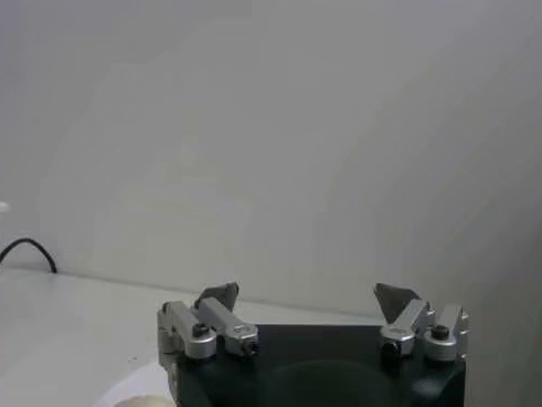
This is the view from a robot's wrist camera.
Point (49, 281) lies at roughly 61.3 centimeters from the camera.
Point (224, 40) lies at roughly 55.6 centimeters from the camera.
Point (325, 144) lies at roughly 55.9 centimeters from the camera.
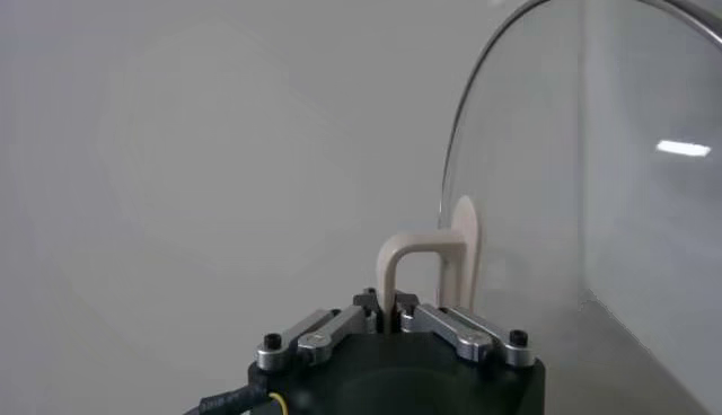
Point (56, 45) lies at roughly 57.8 centimeters from the camera.
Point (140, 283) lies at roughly 69.6 centimeters from the camera.
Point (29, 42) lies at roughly 58.0 centimeters from the camera.
